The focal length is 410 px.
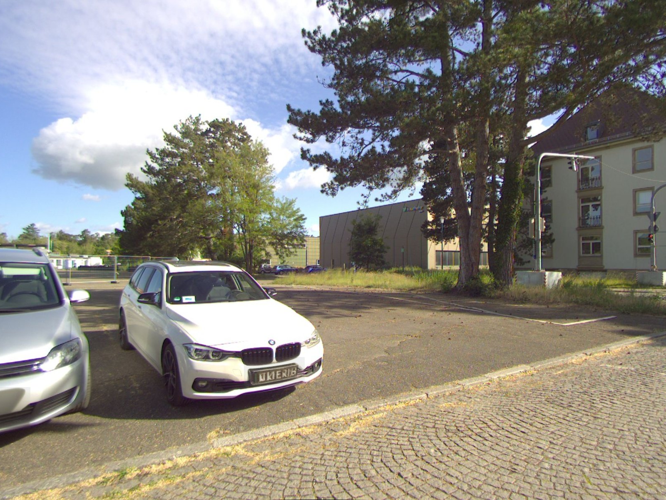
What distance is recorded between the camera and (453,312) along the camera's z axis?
1093 centimetres

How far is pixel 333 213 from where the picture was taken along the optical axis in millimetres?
74251

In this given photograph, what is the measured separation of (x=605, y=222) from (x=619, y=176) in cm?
405

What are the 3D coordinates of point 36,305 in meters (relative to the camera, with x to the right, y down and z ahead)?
(-2.96, 0.53, 3.99)

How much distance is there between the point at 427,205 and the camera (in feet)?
163

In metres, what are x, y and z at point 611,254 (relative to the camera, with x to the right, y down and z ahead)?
(25.10, 0.39, 37.75)

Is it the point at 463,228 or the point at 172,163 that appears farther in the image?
the point at 172,163

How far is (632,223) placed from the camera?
1437 inches

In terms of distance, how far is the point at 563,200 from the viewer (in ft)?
135

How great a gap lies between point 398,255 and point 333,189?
140 ft

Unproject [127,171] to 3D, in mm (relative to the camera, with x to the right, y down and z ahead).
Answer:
(-22169, -8086, 43649)

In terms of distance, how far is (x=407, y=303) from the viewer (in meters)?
12.8

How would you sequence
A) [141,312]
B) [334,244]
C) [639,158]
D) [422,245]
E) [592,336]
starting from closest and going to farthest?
[141,312]
[592,336]
[639,158]
[422,245]
[334,244]

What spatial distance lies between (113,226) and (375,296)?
2738 inches

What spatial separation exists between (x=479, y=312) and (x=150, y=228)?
4120 centimetres

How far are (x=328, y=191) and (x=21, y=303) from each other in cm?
1583

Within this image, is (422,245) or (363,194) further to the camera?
(422,245)

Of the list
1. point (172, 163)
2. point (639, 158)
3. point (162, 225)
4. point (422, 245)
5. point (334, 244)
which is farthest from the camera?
point (334, 244)

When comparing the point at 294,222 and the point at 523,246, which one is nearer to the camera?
the point at 294,222

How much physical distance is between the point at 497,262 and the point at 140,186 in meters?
39.0

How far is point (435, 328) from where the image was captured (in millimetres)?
8753

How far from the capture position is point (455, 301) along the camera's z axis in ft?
44.2

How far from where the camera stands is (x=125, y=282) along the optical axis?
6918 millimetres
